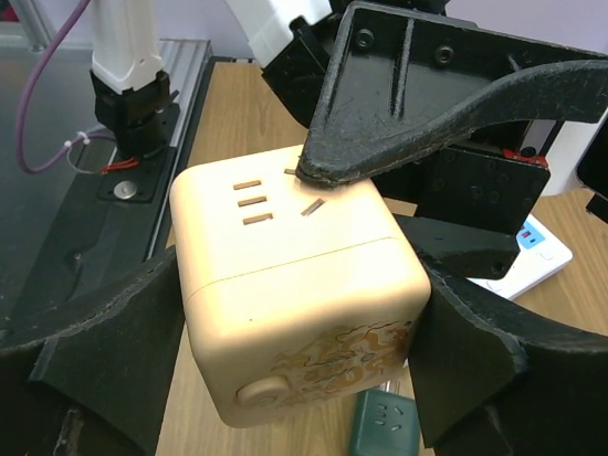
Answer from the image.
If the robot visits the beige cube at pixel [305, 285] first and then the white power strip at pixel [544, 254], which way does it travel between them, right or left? right
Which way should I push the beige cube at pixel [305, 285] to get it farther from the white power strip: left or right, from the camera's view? left
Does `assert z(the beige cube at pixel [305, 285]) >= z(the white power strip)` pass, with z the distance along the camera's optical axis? no
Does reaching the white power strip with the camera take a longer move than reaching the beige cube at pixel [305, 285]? yes
